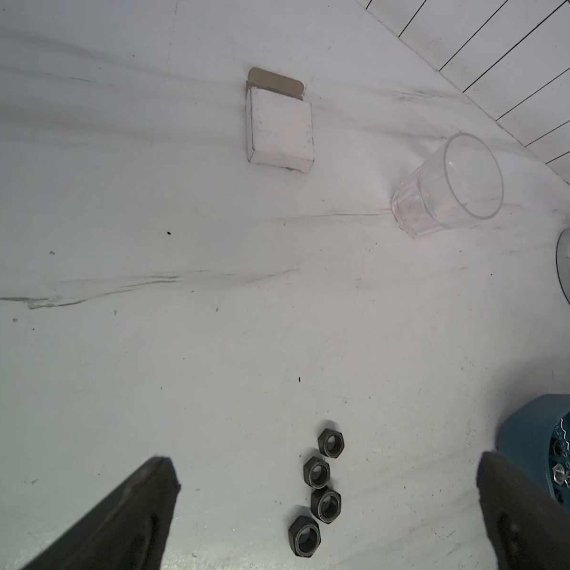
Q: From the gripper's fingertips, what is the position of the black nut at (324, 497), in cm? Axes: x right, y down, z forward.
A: (0.9, 11.9, 17.9)
